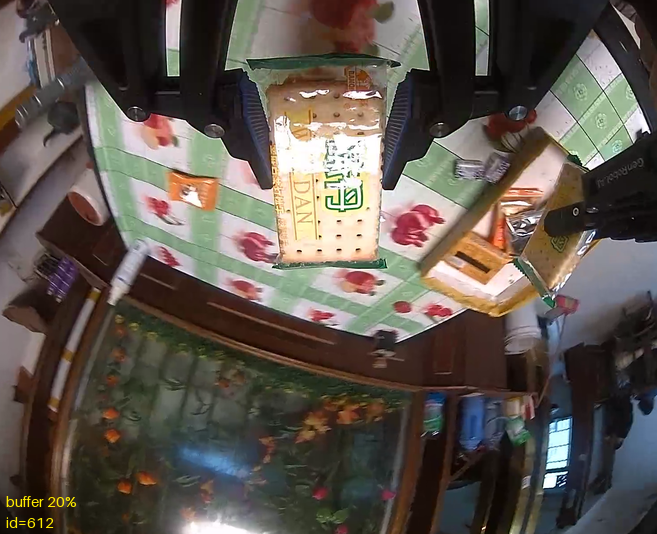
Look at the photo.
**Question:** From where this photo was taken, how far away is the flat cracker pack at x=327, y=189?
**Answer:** approx. 109 mm

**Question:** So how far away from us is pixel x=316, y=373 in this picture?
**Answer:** approx. 1306 mm

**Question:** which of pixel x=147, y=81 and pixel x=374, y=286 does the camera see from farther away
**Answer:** pixel x=374, y=286

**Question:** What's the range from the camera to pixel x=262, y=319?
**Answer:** approx. 1314 mm

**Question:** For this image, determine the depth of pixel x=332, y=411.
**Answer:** approx. 1242 mm

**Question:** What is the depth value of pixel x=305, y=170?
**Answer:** approx. 104 mm

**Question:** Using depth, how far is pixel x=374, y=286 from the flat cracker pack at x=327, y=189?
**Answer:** approx. 429 mm

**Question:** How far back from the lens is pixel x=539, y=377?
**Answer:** approx. 1608 mm

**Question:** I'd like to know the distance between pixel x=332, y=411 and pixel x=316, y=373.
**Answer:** approx. 213 mm

